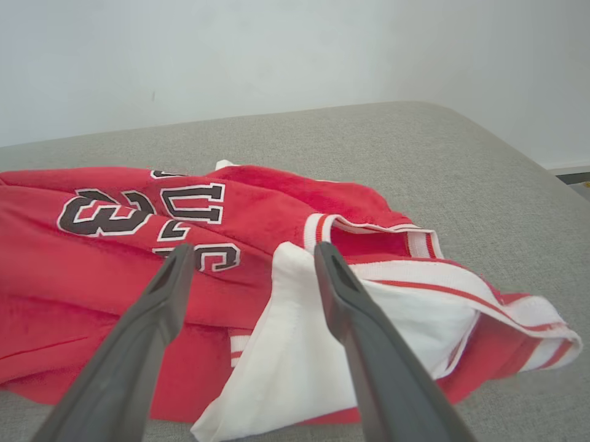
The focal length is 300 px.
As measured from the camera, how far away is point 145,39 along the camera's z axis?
1.634 feet

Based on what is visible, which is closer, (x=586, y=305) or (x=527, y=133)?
(x=586, y=305)

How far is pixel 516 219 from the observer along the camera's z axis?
26.9 cm

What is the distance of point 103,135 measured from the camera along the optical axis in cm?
40.5

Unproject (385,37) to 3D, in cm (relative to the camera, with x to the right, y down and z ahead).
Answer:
(16.0, -32.8, 57.1)

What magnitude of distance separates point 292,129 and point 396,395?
1.203 feet

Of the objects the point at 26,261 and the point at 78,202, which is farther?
the point at 78,202

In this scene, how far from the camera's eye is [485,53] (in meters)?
0.617

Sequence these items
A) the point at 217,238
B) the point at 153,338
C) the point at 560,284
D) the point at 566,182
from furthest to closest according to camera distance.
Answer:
the point at 566,182
the point at 560,284
the point at 217,238
the point at 153,338

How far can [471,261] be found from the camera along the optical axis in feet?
0.762

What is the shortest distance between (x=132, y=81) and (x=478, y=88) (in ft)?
2.221

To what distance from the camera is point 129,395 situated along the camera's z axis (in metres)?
0.057

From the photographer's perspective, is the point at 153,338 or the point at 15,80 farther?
the point at 15,80

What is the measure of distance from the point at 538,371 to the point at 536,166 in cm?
25.7

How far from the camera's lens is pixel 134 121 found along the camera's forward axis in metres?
0.568

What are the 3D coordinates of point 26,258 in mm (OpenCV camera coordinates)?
(-197, 27, 197)

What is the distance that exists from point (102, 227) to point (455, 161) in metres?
0.346

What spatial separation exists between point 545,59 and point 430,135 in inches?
18.64

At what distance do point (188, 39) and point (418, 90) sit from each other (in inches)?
17.53

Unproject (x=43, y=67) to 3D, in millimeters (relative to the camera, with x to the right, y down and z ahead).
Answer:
(-433, -268, 485)

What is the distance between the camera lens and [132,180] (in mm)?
230

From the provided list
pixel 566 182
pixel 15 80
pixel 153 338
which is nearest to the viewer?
pixel 153 338

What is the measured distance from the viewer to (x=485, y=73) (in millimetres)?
641
